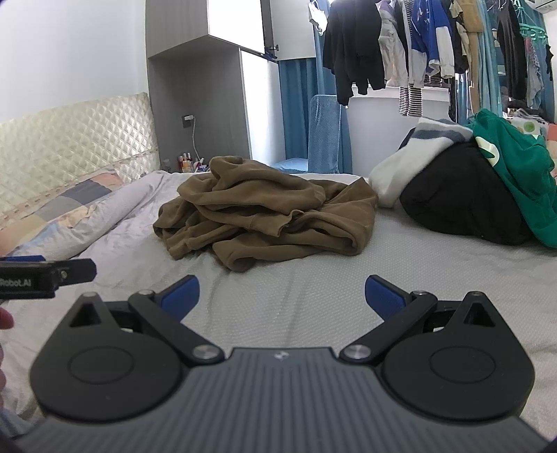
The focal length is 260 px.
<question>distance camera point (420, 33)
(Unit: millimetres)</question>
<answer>1189</answer>
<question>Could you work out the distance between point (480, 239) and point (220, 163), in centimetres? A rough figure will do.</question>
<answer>60</answer>
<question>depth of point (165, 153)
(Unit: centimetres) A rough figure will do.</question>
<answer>152</answer>
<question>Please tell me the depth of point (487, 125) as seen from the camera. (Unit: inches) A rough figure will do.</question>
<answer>18</answer>
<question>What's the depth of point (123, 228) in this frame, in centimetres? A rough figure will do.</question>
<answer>75</answer>
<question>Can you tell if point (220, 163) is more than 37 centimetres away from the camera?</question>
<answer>Yes.</answer>
